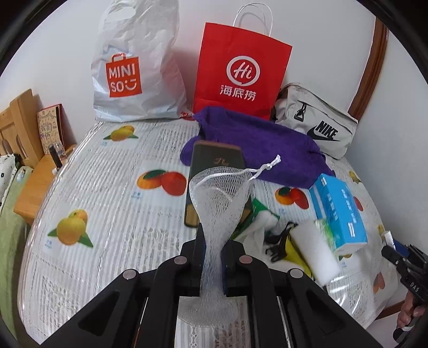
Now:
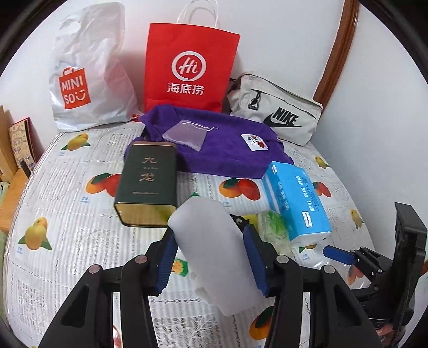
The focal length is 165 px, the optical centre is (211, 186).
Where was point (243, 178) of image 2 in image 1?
[294, 188]
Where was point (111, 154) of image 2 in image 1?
[163, 149]
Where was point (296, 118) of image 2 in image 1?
[336, 132]
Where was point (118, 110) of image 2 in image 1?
[169, 105]
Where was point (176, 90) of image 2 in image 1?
[229, 93]
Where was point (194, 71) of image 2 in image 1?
[248, 76]
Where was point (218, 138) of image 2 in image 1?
[269, 146]
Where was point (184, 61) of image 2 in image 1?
[239, 66]
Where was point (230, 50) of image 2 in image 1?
[283, 61]
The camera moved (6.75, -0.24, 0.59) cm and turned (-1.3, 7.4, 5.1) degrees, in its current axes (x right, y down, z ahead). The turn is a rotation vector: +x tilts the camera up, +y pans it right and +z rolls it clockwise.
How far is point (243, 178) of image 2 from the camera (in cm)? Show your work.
Same point in image 1: (294, 188)
Lens distortion: too large to triangulate
Depth by eye: about 33.1 cm
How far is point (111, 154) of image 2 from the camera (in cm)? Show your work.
Same point in image 1: (163, 149)
Lens distortion: too large to triangulate
Depth by eye: about 29.4 cm
